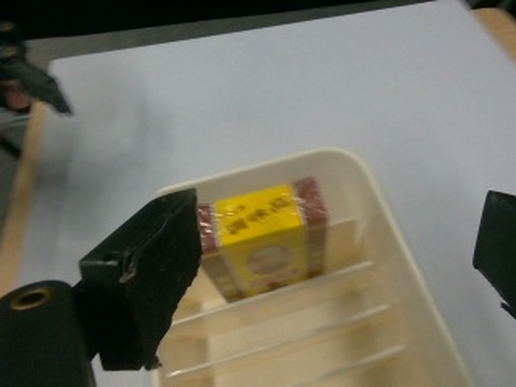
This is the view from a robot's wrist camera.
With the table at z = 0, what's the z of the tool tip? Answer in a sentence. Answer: I'd estimate 0.161 m.
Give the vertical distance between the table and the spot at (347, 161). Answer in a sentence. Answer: It's 0.092 m up.
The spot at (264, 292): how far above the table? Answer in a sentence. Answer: It's 0.060 m up.
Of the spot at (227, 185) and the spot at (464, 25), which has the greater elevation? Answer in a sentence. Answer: It's the spot at (227, 185).
